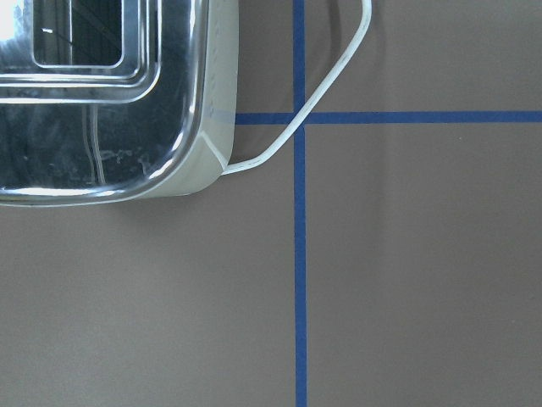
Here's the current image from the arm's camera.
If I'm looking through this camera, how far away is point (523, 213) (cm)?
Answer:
34.8
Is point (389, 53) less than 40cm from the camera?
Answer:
Yes.
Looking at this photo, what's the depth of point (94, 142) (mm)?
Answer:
167
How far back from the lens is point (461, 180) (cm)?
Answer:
34.7
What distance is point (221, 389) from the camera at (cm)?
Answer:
35.8
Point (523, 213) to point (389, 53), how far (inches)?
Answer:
7.3
